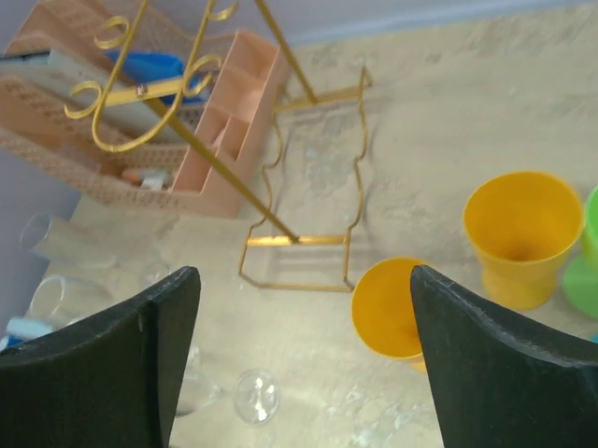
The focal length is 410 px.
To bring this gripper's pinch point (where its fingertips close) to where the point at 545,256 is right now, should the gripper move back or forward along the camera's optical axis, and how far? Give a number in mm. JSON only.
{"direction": "forward", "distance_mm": 224}

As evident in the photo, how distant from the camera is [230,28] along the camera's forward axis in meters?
0.793

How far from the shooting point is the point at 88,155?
76.3 cm

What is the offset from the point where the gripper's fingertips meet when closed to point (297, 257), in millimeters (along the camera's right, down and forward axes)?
(-4, 30, 428)

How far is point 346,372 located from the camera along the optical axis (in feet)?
1.583

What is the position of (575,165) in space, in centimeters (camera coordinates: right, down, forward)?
(32.4, -6.9, 46.4)

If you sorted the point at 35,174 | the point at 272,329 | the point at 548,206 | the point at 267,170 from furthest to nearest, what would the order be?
the point at 35,174
the point at 267,170
the point at 272,329
the point at 548,206

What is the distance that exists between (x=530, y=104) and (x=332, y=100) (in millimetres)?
293

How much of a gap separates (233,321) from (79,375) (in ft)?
1.720

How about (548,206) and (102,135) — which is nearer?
(548,206)

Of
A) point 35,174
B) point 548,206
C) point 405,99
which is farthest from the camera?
point 35,174

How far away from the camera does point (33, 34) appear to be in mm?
617

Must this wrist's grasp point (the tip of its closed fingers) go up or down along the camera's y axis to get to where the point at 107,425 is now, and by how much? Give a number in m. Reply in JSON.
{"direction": "down", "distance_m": 0.023}

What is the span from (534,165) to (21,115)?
0.758m

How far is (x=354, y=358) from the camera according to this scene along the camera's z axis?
0.484 metres

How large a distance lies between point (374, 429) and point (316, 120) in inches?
18.16

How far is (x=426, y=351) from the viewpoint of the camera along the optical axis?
0.424 ft

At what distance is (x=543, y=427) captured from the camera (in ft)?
0.214

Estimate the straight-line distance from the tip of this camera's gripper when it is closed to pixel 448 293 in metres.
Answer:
0.055

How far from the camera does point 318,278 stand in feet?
1.807

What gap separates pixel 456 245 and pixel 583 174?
0.538 ft

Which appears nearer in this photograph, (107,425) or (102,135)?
(107,425)

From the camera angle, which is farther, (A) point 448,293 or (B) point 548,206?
(B) point 548,206

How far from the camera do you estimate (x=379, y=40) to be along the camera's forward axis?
0.683m

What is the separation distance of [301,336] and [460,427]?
438 mm

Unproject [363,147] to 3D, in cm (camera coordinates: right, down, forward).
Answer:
(9.6, -11.3, 60.2)

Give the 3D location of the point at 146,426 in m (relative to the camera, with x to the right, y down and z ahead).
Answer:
(-0.038, 0.051, 0.101)
